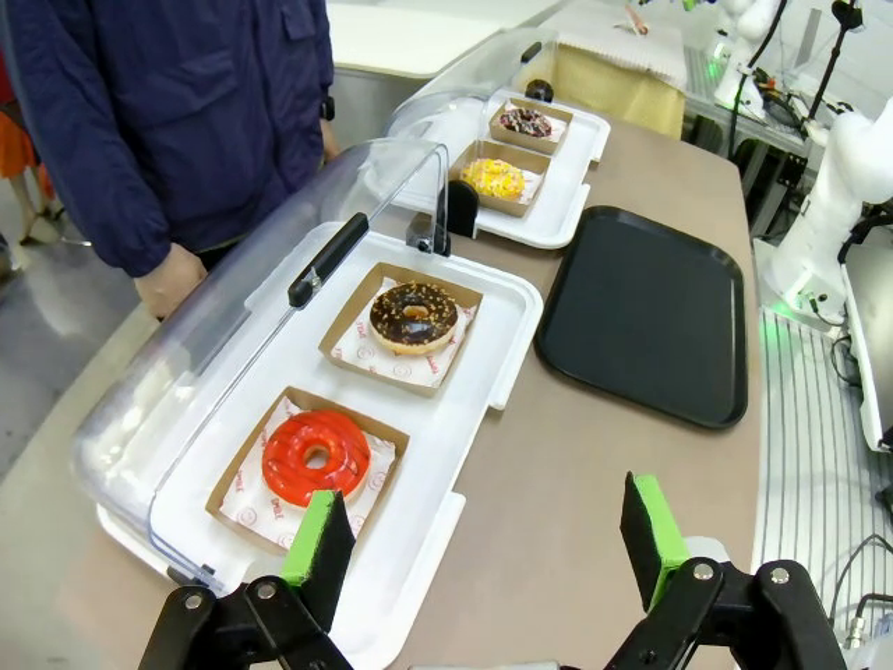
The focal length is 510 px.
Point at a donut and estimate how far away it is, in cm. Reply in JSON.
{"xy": [324, 433], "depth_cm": 43.0}
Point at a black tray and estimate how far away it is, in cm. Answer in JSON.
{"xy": [643, 320], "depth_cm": 60.2}
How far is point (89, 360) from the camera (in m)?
1.451
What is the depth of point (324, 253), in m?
0.325
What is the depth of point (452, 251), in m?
0.653
